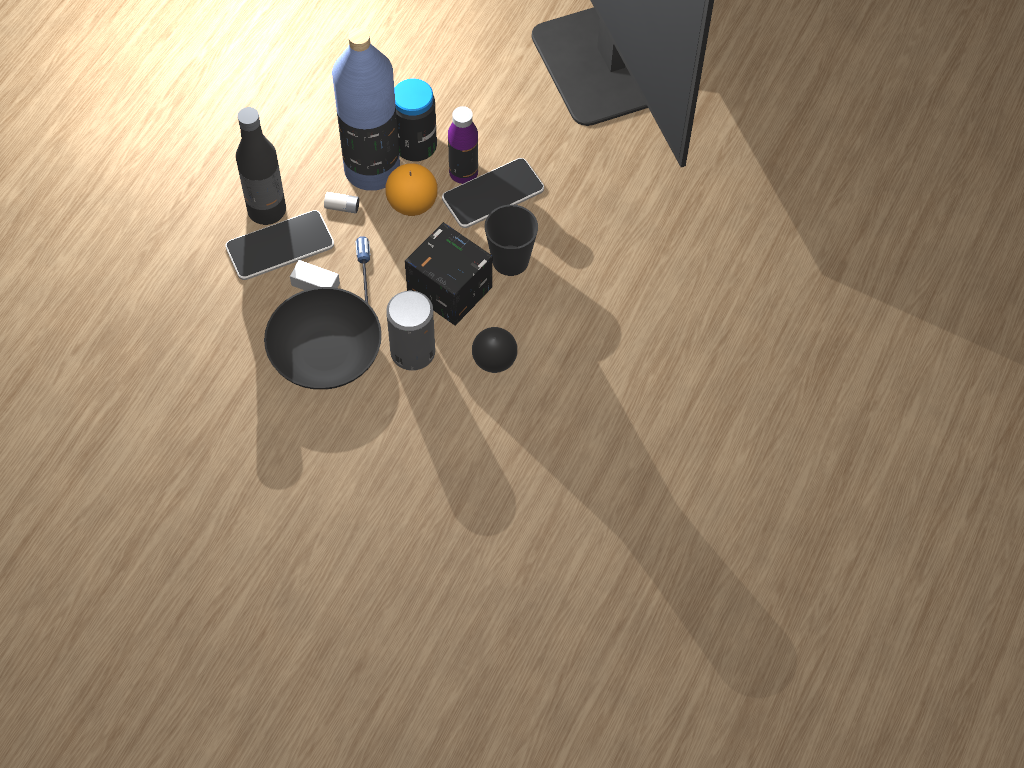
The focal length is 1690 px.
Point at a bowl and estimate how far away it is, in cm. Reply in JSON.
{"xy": [323, 338], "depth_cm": 249.0}
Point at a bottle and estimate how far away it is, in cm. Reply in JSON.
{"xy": [259, 171], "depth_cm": 247.1}
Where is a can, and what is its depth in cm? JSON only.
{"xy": [411, 330], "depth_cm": 236.6}
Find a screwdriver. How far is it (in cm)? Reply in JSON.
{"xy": [363, 258], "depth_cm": 254.3}
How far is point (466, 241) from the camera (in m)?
2.476
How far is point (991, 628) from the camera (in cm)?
228.8
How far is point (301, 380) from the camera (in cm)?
244.2
